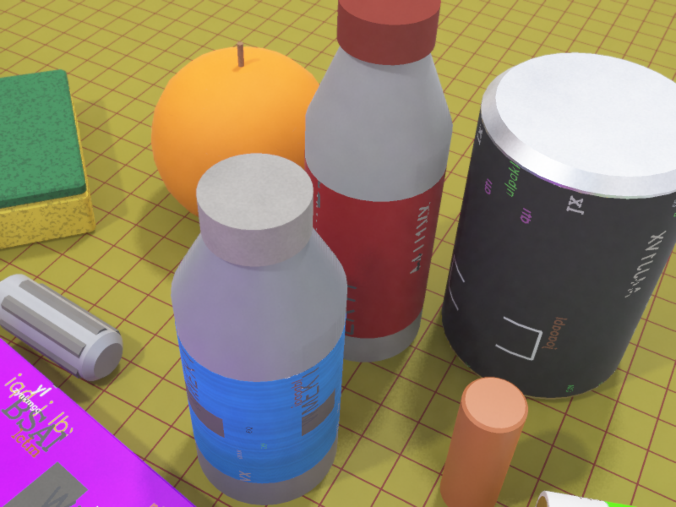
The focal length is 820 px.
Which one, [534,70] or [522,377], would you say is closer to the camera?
[534,70]

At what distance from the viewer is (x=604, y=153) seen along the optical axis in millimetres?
242

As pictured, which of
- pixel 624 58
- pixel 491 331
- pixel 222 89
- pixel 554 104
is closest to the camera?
pixel 554 104

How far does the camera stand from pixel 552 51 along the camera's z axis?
0.49 m

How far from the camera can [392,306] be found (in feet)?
0.98

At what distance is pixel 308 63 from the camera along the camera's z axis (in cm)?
47.0

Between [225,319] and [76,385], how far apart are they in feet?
0.39

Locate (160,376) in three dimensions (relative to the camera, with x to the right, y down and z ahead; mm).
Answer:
(-68, 47, 314)

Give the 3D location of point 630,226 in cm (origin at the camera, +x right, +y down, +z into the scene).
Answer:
(8.8, -0.8, 24.4)

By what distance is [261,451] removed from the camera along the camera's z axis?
253 mm

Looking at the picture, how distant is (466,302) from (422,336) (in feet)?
0.12

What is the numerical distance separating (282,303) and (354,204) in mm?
60

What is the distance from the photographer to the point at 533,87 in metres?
0.27

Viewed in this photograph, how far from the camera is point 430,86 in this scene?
0.25m

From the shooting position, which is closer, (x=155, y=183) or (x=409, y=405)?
(x=409, y=405)

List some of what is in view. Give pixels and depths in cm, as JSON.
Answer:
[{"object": "bottle", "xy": [261, 332], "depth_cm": 21.7}, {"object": "can", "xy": [562, 221], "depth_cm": 24.6}]

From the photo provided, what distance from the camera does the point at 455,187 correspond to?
39.8 centimetres

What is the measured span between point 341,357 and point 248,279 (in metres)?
0.05
